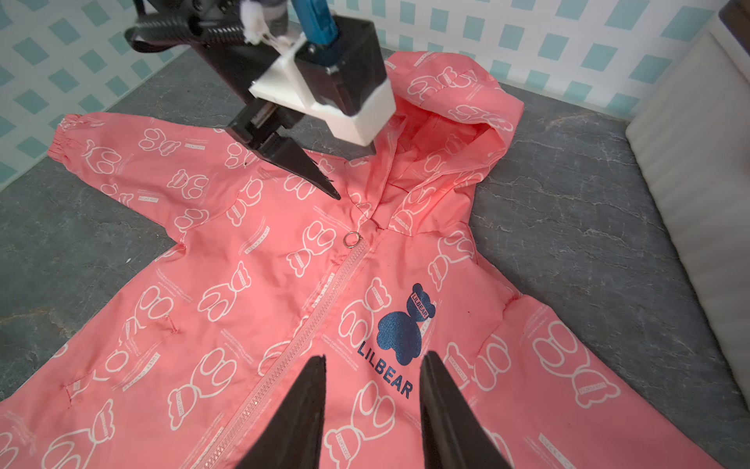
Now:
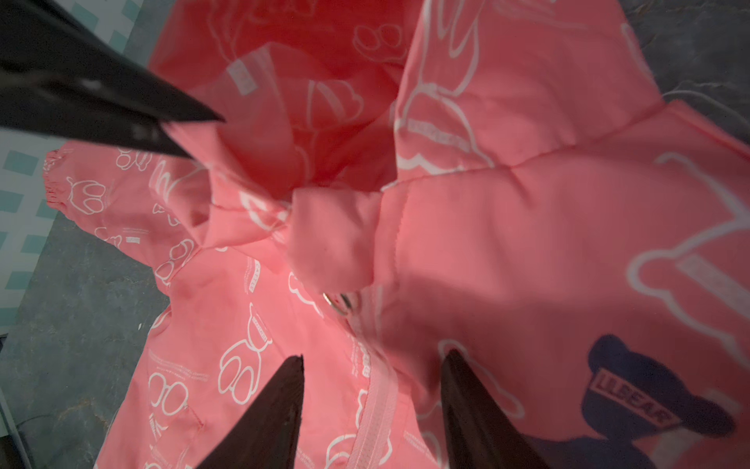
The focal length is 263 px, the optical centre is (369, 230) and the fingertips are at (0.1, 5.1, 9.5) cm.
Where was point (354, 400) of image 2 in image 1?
[298, 322]
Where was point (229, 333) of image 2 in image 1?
[219, 276]
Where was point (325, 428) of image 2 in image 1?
[270, 337]
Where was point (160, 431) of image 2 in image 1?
[137, 329]
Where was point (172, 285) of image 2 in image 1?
[189, 234]
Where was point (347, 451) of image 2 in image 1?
[281, 351]
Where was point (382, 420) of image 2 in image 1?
[313, 329]
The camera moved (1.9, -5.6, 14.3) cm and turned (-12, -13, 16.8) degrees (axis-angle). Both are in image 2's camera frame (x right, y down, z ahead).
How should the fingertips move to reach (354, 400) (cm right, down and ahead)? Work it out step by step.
In image 1: (298, 322)
Lens distortion: small
Corrected for the turn = (298, 322) rotated by (12, 13, -16.8) degrees = (380, 269)
Parallax in y = 269 - 400 = -131 px
Pixels from centre = 269 - 230 = 39 px
Depth = (focal length * move down - pixels from centre * move ahead) / parallax = (263 * (-5.6) - 39 * 14.3) / (-131) = (-1472.8 - 557.7) / (-131) = -2030.5 / (-131) = 15.5 cm
Right of the camera ≈ -0.9 cm
Down from the camera ≈ 9.4 cm
Offset = (right, down, depth) - fingertips = (-0.9, 9.4, 15.5) - (0.1, 5.1, 9.5) = (-1.0, 4.3, 6.0) cm
Would the fingertips close on that exact spot? no
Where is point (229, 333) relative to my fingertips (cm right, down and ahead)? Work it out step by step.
In image 1: (219, 276)
Lens distortion: small
Corrected for the turn = (219, 276) rotated by (12, 13, -16.8) degrees = (302, 248)
Parallax in y = 248 - 333 = -85 px
Pixels from centre = 248 - 230 = 18 px
Depth = (focal length * move down - pixels from centre * move ahead) / parallax = (263 * (-5.6) - 18 * 14.3) / (-85) = (-1472.8 - 257.4) / (-85) = -1730.2 / (-85) = 20.4 cm
Right of the camera ≈ -10.9 cm
Down from the camera ≈ 7.5 cm
Offset = (right, down, depth) - fingertips = (-10.9, 7.5, 20.4) - (0.1, 5.1, 9.5) = (-11.0, 2.4, 10.9) cm
Would the fingertips close on that exact spot? no
